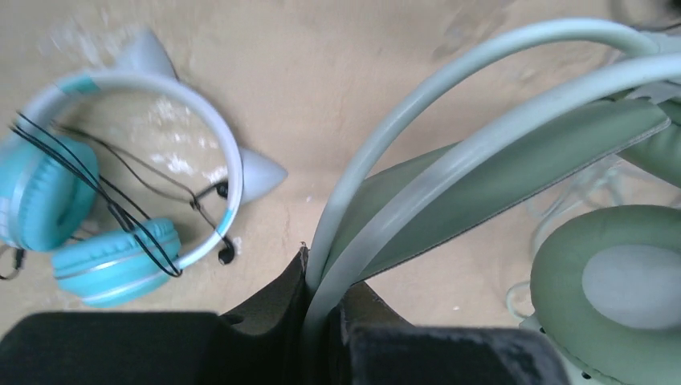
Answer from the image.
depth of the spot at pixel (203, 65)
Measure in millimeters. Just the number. 304
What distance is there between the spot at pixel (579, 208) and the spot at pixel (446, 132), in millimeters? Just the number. 194
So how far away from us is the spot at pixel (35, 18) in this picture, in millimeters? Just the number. 277
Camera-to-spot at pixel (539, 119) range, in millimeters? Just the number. 73
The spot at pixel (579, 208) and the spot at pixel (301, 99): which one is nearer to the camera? spot at pixel (301, 99)
